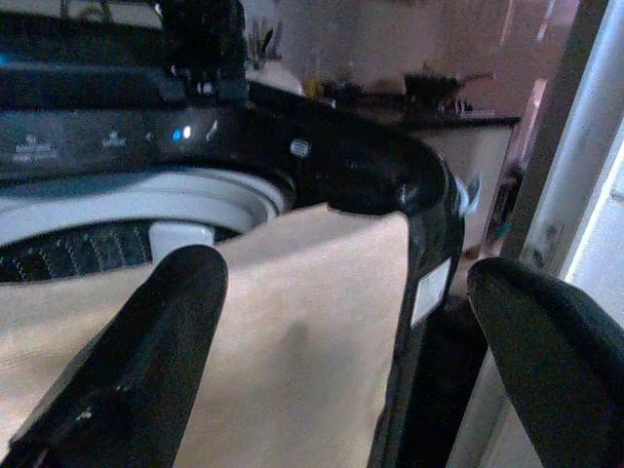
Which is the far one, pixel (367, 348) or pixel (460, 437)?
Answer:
pixel (460, 437)
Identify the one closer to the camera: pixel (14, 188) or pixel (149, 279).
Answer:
pixel (149, 279)
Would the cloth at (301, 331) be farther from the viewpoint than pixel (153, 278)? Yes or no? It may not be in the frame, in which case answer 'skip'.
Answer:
yes
